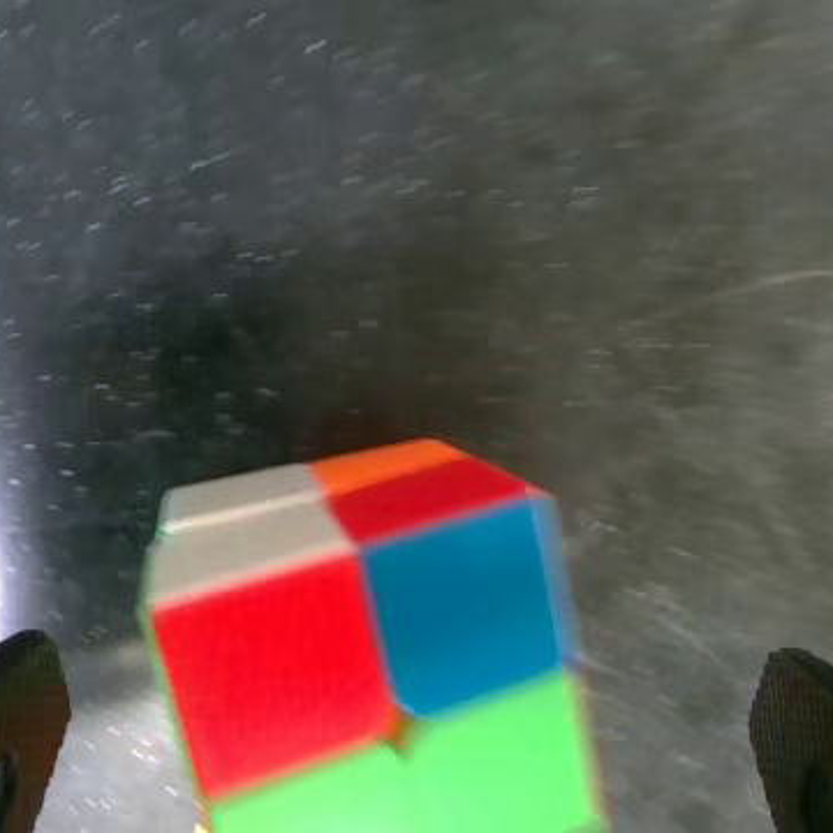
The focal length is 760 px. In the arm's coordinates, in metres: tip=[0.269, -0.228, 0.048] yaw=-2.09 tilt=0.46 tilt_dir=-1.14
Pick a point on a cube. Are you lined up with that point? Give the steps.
Cube: at (359, 616)
Spot straight below the gripper: (412, 656)
Gap right in the image ≈ -0.008 m
Gap up in the image ≈ 0.007 m
Image right, in the arm's axes = (cos(yaw), sin(yaw)) = (cos(-2.09), sin(-2.09)) = (-0.496, -0.868)
Image up, in the arm's axes = (-sin(yaw), cos(yaw)) = (0.868, -0.496)
Move = gap right * image right + gap up * image up = -0.008 * (-0.496, -0.868) + 0.007 * (0.868, -0.496) = (0.010, 0.003) m
Goal = tip + move = (0.269, -0.228) + (0.010, 0.003) = (0.279, -0.225) m
Length of the move = sqrt(0.010^2 + 0.003^2) = 0.010 m
Lined up (within 0.02 m)? 0.010 < 0.02, so yes
